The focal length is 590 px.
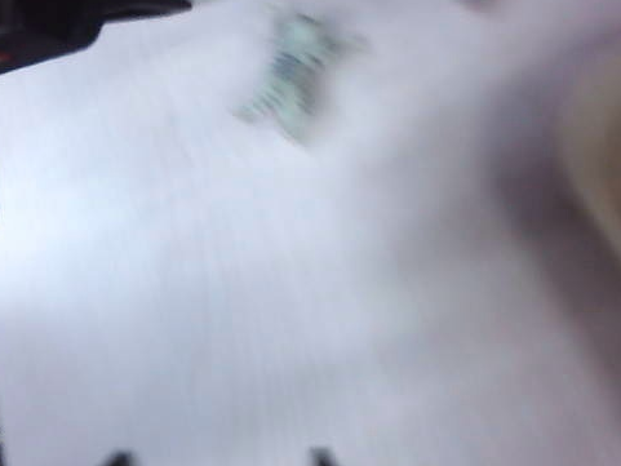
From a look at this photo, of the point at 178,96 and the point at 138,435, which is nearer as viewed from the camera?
the point at 138,435

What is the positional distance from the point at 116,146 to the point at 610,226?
21.0 cm

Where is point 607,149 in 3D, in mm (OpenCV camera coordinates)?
(112, -32, 228)

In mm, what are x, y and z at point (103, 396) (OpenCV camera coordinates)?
(-84, 67, 236)

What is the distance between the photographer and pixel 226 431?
0.22 meters

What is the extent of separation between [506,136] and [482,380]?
9.6 cm

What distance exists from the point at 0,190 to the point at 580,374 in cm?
26.1

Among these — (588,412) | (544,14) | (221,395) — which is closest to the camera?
(588,412)

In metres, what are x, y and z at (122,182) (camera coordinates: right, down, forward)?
(-0.087, -0.023, 0.266)

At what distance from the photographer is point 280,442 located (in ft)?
0.71

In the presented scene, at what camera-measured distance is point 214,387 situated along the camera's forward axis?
22.9 cm

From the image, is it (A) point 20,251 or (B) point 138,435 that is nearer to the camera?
(B) point 138,435

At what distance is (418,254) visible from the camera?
230 millimetres

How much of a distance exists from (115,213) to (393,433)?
150mm

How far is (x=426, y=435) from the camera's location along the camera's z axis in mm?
210

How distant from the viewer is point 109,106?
28.0cm

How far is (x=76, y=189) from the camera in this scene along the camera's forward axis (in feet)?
0.88

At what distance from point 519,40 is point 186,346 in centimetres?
18.7

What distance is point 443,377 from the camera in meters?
0.21

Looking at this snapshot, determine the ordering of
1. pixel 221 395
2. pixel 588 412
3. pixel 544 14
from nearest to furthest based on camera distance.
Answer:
pixel 588 412 < pixel 221 395 < pixel 544 14

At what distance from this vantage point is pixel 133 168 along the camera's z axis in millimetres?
267

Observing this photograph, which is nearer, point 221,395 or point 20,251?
point 221,395

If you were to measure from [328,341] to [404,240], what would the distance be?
0.163 feet
